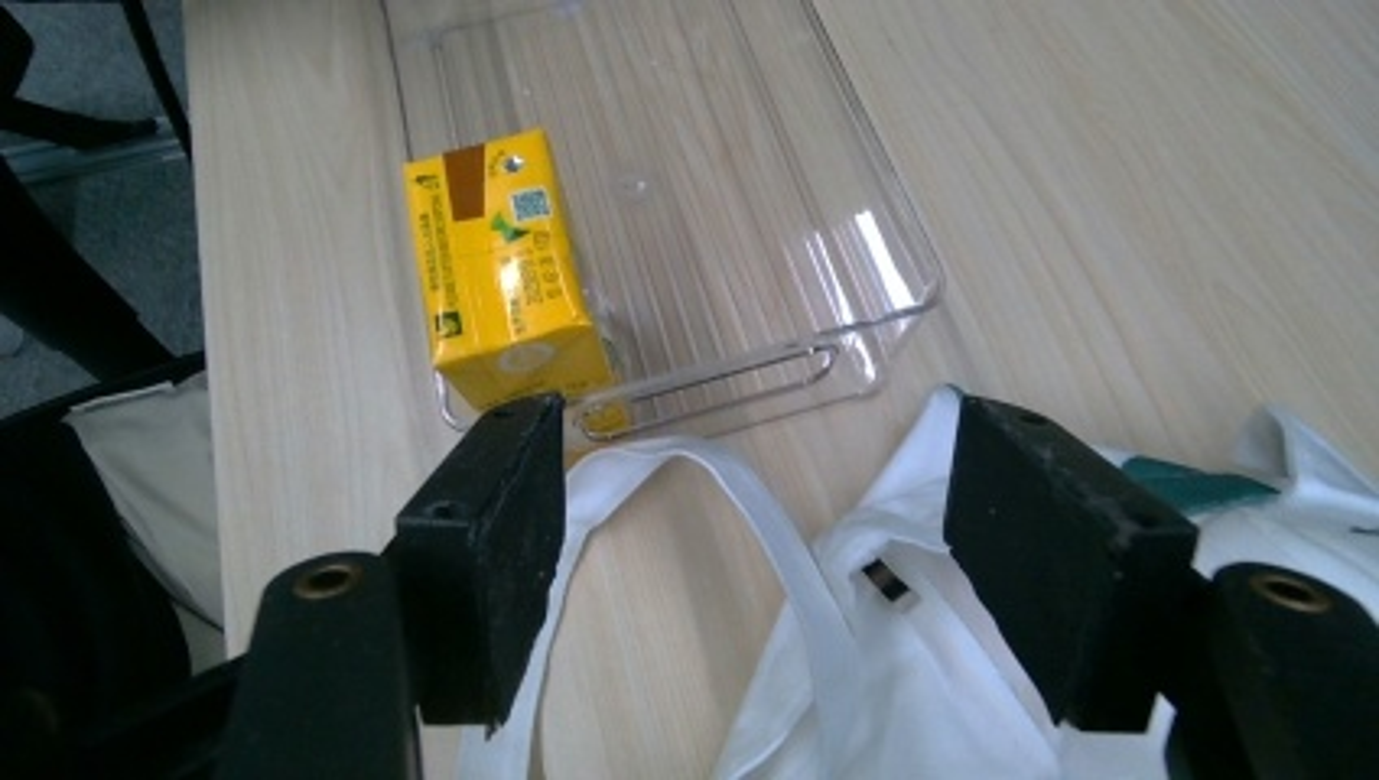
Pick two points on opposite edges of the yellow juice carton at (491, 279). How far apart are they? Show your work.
Physical size ≈ 3.7 cm
Opposite edges: (425, 297), (570, 258)
Size in the image = √((570 - 425)² + (297 - 258)²) = 150 px
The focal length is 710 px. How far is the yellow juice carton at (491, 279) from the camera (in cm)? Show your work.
Distance from the camera = focal length × physical size / size in the image = 710 × 3.7 / 150 = 17.5 cm
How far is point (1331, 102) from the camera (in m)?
0.328
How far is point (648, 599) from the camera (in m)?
0.259
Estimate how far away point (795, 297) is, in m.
0.302
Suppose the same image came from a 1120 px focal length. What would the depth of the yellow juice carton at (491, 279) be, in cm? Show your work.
Distance from the camera = focal length × physical size / size in the image = 1120 × 3.7 / 150 = 27.6 cm
